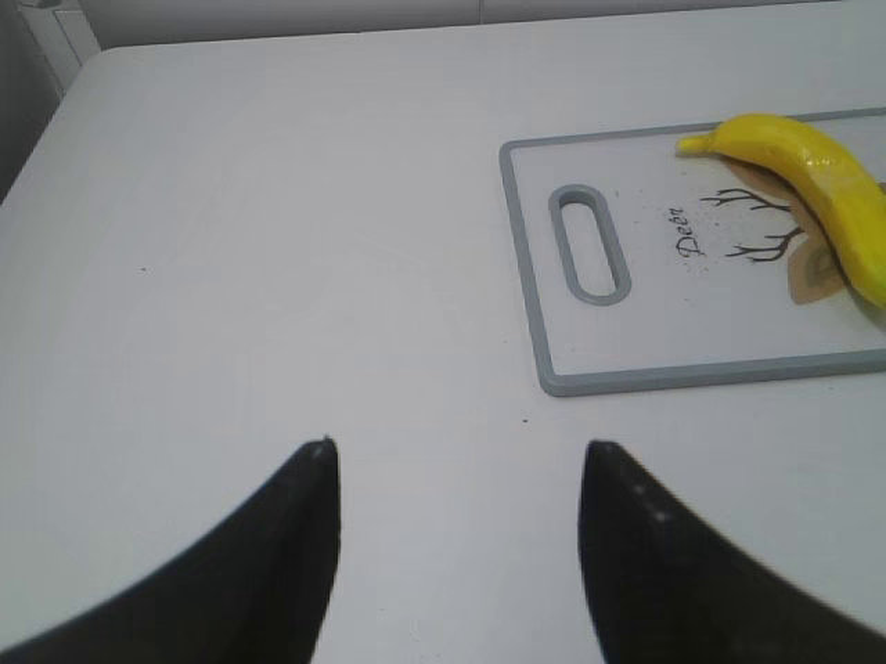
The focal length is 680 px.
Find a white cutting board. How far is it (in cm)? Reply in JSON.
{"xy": [706, 317], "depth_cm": 41.1}
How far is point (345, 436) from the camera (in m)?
0.382
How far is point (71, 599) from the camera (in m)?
0.334
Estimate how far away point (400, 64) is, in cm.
62.0
